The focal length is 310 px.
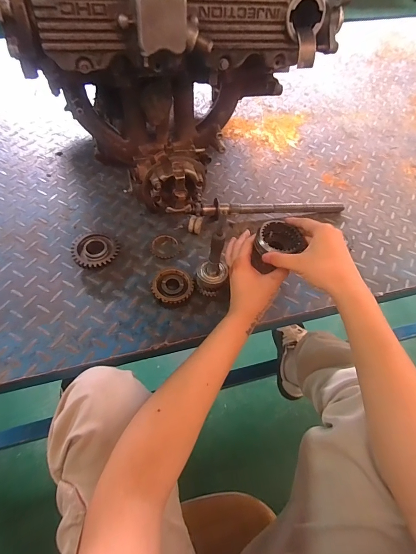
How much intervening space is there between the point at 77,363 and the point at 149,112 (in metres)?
0.427

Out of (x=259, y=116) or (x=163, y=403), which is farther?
(x=259, y=116)

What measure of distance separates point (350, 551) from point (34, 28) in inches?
27.74

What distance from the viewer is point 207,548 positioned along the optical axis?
53.6cm

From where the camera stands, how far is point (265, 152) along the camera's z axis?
76.3 cm

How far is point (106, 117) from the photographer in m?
0.667

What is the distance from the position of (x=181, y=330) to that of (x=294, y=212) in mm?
350

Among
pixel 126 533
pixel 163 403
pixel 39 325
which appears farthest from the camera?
pixel 39 325

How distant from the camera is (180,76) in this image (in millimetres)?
507

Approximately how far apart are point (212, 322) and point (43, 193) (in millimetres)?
441

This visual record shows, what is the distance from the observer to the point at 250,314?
1.498 feet

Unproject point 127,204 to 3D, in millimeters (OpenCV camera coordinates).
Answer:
(-166, -148, 632)

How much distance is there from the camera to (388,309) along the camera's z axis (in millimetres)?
1343

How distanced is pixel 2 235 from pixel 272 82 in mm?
572

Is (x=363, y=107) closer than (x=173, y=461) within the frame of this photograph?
No

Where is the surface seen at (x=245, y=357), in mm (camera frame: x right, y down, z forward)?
(132, 294, 1176)

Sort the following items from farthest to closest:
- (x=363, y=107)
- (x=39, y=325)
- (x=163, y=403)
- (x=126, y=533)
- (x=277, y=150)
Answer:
1. (x=363, y=107)
2. (x=277, y=150)
3. (x=39, y=325)
4. (x=163, y=403)
5. (x=126, y=533)

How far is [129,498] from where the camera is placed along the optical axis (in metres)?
0.288

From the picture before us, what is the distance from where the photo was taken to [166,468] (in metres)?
0.322

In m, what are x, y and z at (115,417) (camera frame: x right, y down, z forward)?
(-0.109, 0.164, 0.368)

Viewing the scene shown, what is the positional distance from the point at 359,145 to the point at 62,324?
0.805 meters

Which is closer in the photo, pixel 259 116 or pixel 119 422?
pixel 119 422

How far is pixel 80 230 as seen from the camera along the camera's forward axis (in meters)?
0.588
